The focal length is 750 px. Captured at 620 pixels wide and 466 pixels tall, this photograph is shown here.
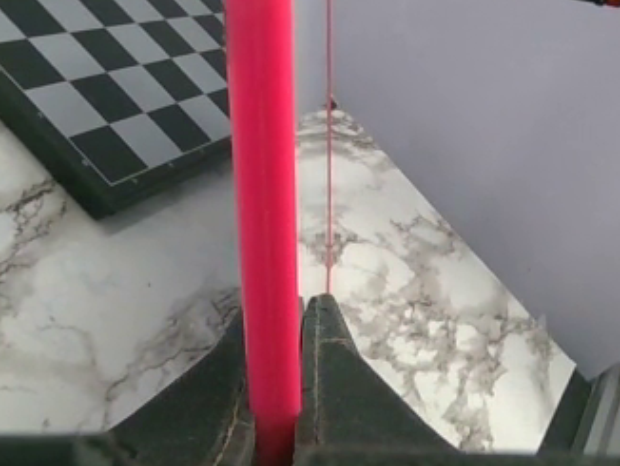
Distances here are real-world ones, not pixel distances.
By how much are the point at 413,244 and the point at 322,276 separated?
14.3 cm

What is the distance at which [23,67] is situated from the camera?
414 mm

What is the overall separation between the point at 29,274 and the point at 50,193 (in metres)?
0.059

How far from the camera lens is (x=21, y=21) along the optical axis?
44.1 centimetres

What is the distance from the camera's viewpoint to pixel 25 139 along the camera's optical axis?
1.311ft

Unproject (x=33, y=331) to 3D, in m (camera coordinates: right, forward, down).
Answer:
(-0.122, 0.331, 0.044)

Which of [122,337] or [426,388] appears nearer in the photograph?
[122,337]

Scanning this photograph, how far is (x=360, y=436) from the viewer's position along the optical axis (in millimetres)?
79

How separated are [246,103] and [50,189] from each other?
0.353m

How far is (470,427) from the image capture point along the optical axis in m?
0.499

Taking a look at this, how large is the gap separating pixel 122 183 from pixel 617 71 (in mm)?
459

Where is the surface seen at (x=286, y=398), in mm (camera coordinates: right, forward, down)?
(-3, 89, 20)

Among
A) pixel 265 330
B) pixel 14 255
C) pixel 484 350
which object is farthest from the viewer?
pixel 484 350

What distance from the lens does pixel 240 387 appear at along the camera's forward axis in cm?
9.5

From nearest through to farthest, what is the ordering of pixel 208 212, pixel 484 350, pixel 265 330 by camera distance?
1. pixel 265 330
2. pixel 208 212
3. pixel 484 350

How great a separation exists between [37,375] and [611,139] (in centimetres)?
53.7

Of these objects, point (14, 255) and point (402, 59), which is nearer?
point (14, 255)

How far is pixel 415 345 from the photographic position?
52.2cm

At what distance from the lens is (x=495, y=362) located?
0.578m

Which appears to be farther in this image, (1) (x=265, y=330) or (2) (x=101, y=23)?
(2) (x=101, y=23)

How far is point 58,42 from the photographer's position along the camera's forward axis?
0.448 metres

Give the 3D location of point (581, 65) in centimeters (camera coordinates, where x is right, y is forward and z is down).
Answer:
(24.3, 65.9, -15.0)

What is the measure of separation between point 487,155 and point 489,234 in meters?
0.079
